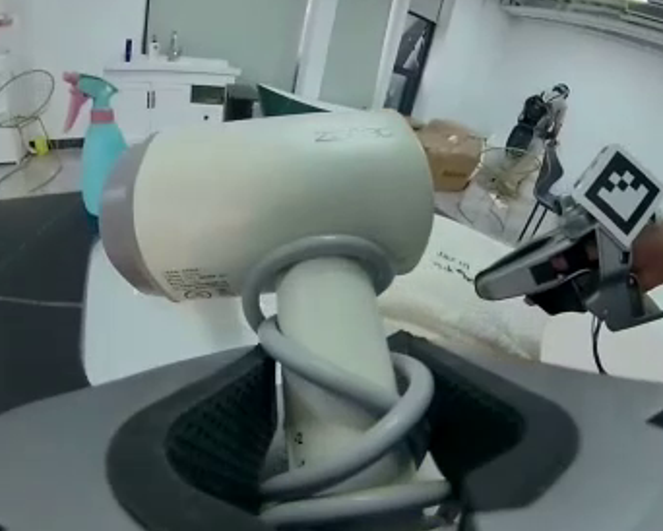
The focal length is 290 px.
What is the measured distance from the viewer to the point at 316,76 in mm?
2580

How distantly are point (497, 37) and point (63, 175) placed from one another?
5464 millimetres

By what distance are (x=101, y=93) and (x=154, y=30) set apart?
2.566 m

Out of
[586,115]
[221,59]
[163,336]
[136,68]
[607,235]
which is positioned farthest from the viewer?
[586,115]

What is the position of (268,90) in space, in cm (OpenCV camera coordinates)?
(-52.3, -140.0, 204.7)

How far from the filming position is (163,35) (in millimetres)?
1791

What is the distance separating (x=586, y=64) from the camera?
8.257 ft

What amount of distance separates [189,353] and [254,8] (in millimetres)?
2989

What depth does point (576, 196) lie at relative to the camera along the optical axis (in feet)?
0.671

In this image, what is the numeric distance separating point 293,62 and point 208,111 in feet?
3.859

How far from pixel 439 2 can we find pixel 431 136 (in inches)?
80.09

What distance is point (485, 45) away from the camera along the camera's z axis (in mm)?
3143

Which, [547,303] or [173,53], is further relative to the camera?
[173,53]

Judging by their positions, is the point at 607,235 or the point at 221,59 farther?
the point at 221,59

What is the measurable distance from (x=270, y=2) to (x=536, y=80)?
3.809 metres

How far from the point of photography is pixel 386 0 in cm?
236.4

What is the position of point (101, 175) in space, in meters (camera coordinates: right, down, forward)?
(-0.303, -0.105, 0.312)

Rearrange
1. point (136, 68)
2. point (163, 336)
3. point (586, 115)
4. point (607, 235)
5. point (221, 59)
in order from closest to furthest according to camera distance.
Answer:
point (607, 235) → point (163, 336) → point (136, 68) → point (221, 59) → point (586, 115)

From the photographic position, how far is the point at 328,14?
218.6 centimetres

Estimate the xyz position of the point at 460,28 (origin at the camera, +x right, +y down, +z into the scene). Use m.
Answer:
(1.726, -3.036, 2.819)

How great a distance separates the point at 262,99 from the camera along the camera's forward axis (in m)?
2.152

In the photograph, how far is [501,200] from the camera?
307.9 centimetres

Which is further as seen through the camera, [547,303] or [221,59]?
[221,59]
